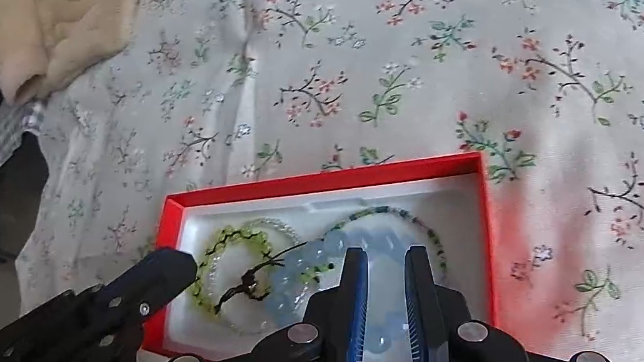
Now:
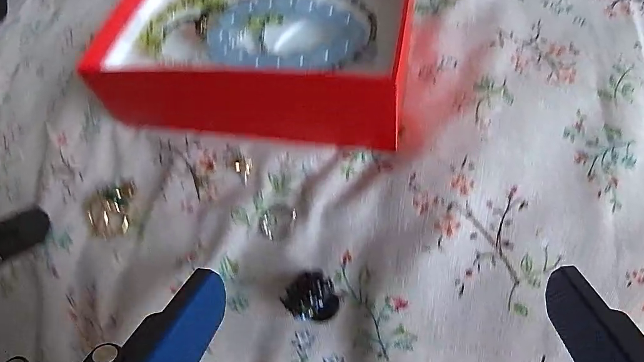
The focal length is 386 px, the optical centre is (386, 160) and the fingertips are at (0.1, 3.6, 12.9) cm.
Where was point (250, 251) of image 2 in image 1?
out of view
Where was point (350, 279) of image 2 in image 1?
out of view
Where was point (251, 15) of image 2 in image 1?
[302, 268]
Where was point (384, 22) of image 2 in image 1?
[455, 243]
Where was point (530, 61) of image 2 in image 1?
[631, 222]
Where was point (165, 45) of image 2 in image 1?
[222, 311]
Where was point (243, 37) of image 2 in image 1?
[302, 298]
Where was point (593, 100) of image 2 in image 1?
out of view
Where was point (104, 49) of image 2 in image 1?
[162, 316]
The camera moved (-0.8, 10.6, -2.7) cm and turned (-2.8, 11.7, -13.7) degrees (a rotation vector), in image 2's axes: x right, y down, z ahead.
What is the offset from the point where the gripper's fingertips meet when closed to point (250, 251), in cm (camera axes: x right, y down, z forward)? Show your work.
In image 1: out of view, so can't triangulate
Depth ≈ 17.8 cm
Right of the camera ≈ -6.7 cm
Down from the camera ≈ 4.4 cm
Offset = (right, down, depth) − fingertips = (-6.7, 4.4, 17.8) − (0.1, 3.6, 12.9) = (-6.8, 0.8, 4.9) cm
If I closed now, would that point be between the fingertips? no
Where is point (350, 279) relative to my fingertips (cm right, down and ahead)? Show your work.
In image 1: out of view, so can't triangulate
Depth ≈ 16.8 cm
Right of the camera ≈ -1.6 cm
Down from the camera ≈ 5.4 cm
Offset = (right, down, depth) − fingertips = (-1.6, 5.4, 16.8) − (0.1, 3.6, 12.9) = (-1.7, 1.8, 3.9) cm
If I closed now, would that point be between the fingertips? no
